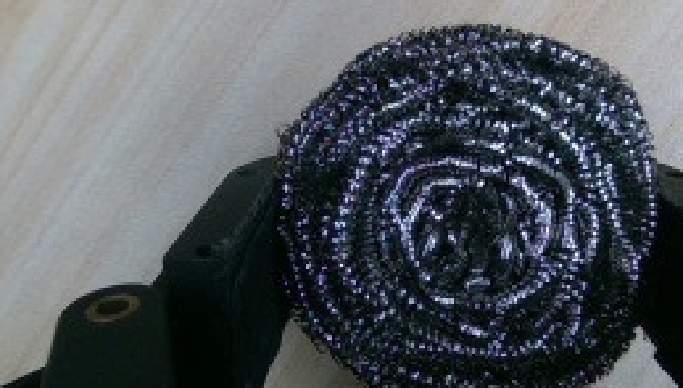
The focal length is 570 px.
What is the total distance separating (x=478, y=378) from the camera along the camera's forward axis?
0.08 m

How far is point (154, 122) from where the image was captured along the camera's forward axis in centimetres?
12.9

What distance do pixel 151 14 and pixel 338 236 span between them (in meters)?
0.08

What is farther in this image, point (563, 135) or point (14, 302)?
point (14, 302)

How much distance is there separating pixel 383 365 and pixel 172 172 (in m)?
0.07

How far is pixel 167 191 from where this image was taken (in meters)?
0.13

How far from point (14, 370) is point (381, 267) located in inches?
3.71

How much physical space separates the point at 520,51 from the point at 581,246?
0.03 meters

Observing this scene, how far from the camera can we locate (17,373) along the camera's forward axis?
5.17 inches

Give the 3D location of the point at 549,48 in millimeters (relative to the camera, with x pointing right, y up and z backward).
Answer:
(29, 20, -76)

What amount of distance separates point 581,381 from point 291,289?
0.143 ft

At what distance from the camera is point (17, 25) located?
0.14 metres

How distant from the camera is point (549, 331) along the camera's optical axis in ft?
0.25

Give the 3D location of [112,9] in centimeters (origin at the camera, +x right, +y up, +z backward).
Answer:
(-5.1, 4.1, -13.2)

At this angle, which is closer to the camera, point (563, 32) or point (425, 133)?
point (425, 133)

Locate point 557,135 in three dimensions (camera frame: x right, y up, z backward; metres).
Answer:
(0.030, 0.008, -0.076)

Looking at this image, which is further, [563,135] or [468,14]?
[468,14]

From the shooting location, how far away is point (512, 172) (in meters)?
0.08

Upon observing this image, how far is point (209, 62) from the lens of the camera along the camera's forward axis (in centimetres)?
12.8

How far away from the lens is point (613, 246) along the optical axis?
76mm
